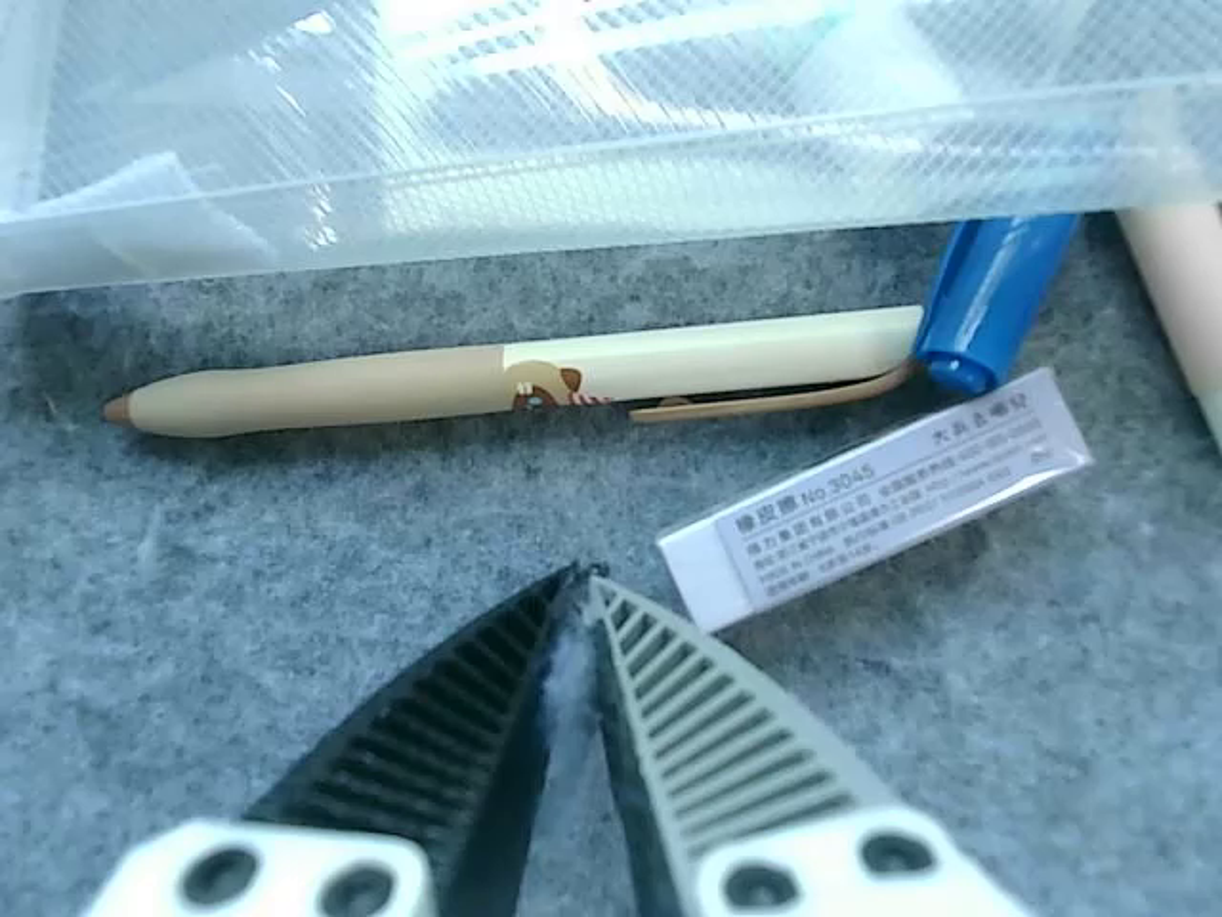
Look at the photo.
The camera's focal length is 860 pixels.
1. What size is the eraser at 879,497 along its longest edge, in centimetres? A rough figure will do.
Probably 6 centimetres.
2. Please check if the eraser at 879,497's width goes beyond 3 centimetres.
no
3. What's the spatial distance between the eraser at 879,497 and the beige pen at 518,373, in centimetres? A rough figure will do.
Around 6 centimetres, point to point.
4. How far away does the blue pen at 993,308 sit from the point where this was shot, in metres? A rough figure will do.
Estimated at 0.13 metres.
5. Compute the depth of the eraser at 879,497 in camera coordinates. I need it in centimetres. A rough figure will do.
The camera is 12 centimetres from the eraser at 879,497.
